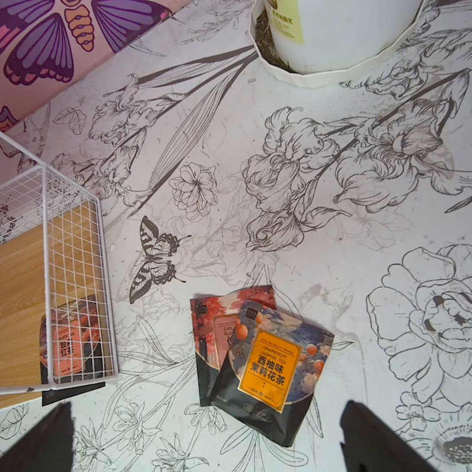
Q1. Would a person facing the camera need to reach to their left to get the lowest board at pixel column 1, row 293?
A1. No.

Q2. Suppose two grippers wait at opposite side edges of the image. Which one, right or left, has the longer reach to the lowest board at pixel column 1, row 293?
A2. Right.

